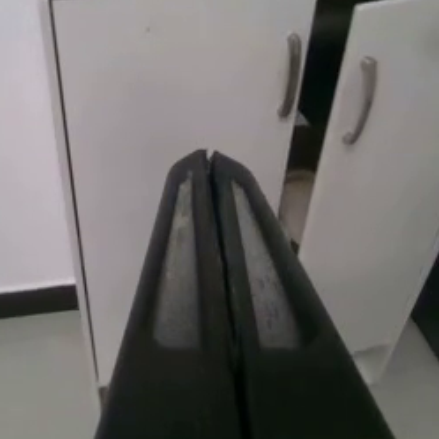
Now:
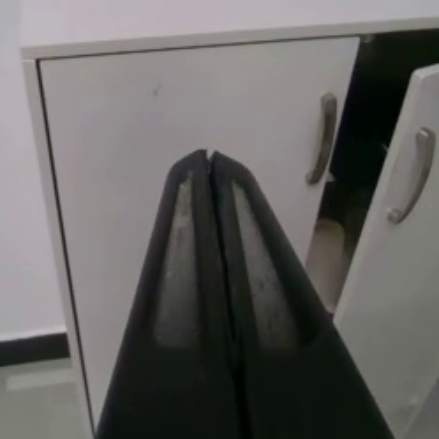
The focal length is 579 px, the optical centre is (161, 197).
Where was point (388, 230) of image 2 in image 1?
[344, 152]
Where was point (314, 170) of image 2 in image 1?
[284, 104]
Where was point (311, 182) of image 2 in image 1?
[281, 115]
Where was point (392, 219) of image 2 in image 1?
[345, 141]
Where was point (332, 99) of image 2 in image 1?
[297, 40]
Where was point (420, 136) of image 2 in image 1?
[364, 64]
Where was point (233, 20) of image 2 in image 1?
out of view
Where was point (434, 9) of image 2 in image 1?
out of view
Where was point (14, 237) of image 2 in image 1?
[26, 189]
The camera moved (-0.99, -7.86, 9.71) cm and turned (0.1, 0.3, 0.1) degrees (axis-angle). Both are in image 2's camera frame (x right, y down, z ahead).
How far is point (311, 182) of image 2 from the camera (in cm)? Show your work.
Same point in image 1: (281, 115)
Lens distortion: small
With the camera's turn undone = (281, 115) rotated by (-0.1, -0.3, -0.1) degrees = (278, 116)
Disparity in y = 116 - 182 = -66 px
Pixels from centre = 116 - 197 = -81 px
Depth = (focal length * move down - pixels from centre * move ahead) / disparity = (579 * (-7.86) - (-81) * 9.71) / (-66) = (-4550.94 - (-786.51)) / (-66) = -3764.43 / (-66) = 57.0 cm
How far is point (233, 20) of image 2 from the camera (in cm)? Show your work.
Same point in image 1: out of view, so can't triangulate
Estimated depth: about 46.1 cm
